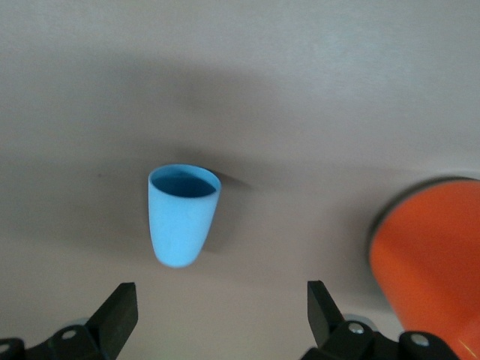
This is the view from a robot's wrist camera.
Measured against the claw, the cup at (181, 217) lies left.
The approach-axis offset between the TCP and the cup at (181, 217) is 13.6 cm.
